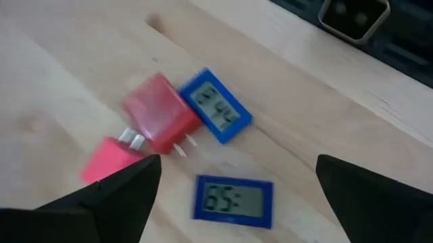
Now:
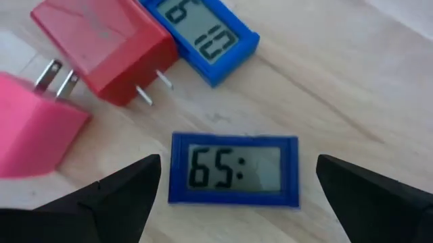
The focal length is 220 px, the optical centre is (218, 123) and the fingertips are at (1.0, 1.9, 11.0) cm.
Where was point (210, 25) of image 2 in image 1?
[222, 106]
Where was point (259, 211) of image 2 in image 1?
[248, 228]
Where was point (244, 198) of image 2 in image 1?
[238, 219]
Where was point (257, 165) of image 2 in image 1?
[247, 198]
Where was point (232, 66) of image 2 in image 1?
[235, 132]
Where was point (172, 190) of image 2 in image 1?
[194, 211]
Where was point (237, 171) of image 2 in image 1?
[234, 201]
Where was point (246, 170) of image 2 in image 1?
[240, 202]
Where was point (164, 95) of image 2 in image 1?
[193, 149]
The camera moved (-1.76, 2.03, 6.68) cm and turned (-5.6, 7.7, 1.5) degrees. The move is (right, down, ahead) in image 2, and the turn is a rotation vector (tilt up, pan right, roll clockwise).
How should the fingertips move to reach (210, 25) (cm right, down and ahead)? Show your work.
Match in image 1: (222, 106)
Lens distortion: small
Corrected for the turn = (222, 106) rotated by (5.6, -7.7, -1.5) degrees = (191, 84)
Parallax in y = 84 - 25 = 59 px
Pixels from centre = 84 - 123 = -39 px
Depth = (focal length * move down - pixels from centre * move ahead) / parallax = (220 * 2.03 - (-39) * 6.68) / 59 = (446.6 - (-260.52)) / 59 = 707.12 / 59 = 12.0 cm
Right of the camera = (x - centre x) * depth / focal length = (210 - 218) * 12.0 / 220 = -0.4 cm
Down from the camera = (y - centre y) * depth / focal length = (25 - 123) * 12.0 / 220 = -5.3 cm
Offset = (right, down, depth) - fingertips = (-0.4, -5.3, 12.0) - (1.0, 1.9, 11.0) = (-1.4, -7.2, 1.0) cm
Is that point where the fingertips would close? no
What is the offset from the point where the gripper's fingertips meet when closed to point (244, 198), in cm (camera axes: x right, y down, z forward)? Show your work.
Match in image 1: (238, 219)
Lens distortion: small
Corrected for the turn = (238, 219) rotated by (5.6, -7.7, -1.5) degrees = (210, 194)
Parallax in x = 210 - 244 = -34 px
Pixels from centre = 210 - 218 = -8 px
Depth = (focal length * move right - pixels from centre * move ahead) / parallax = (220 * (-1.76) - (-8) * 6.68) / (-34) = (-387.2 - (-53.44)) / (-34) = -333.76 / (-34) = 9.8 cm
Right of the camera = (x - centre x) * depth / focal length = (244 - 218) * 9.8 / 220 = 1.2 cm
Down from the camera = (y - centre y) * depth / focal length = (198 - 123) * 9.8 / 220 = 3.3 cm
Offset = (right, down, depth) - fingertips = (1.2, 3.3, 9.8) - (1.0, 1.9, 11.0) = (0.2, 1.4, -1.2) cm
Is that point where the fingertips would close? maybe
